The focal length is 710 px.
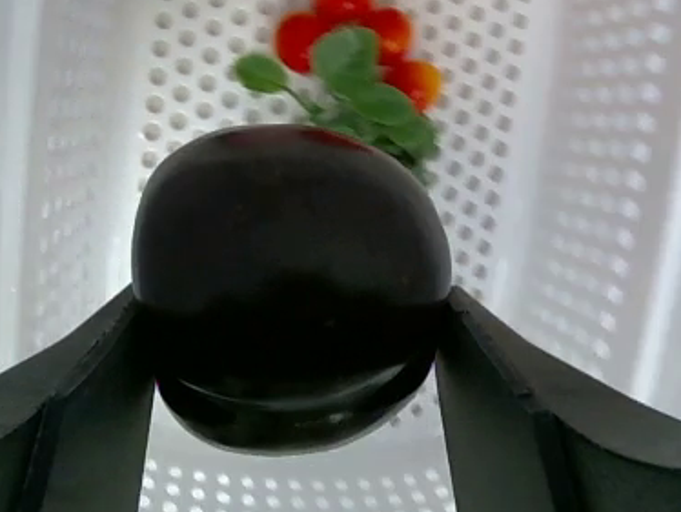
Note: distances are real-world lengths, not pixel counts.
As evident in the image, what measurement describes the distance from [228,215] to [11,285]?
141 mm

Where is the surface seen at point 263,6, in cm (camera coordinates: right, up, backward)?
(-3.4, 10.8, -30.0)

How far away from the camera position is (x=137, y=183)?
0.305 meters

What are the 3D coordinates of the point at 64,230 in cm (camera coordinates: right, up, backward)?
(-10.4, 1.0, -26.3)

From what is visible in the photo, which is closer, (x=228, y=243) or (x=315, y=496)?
(x=228, y=243)

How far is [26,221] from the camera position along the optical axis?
0.224 metres

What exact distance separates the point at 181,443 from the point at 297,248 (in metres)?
0.243

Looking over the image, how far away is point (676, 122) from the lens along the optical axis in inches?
10.56

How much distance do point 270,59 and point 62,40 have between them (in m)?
0.094

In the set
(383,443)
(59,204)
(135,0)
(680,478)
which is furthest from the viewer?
(383,443)

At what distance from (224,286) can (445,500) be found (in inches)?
9.91

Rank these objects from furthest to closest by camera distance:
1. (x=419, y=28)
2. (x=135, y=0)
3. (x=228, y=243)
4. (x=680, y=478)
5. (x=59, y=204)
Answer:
(x=419, y=28)
(x=135, y=0)
(x=59, y=204)
(x=228, y=243)
(x=680, y=478)

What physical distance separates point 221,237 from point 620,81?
0.772 feet

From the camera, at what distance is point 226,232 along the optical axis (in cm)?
11.5

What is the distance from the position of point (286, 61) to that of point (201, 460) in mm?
185

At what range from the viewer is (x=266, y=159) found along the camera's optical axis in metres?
0.121

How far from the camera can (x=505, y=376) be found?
0.314ft

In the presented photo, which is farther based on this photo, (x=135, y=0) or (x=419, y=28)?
(x=419, y=28)

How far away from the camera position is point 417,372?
0.130m

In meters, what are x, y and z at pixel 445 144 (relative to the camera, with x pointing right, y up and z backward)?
(0.048, 0.052, -0.330)

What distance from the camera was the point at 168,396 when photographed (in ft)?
0.412

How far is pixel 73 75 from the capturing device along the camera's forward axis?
0.247 metres

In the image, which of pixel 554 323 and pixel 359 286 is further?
pixel 554 323
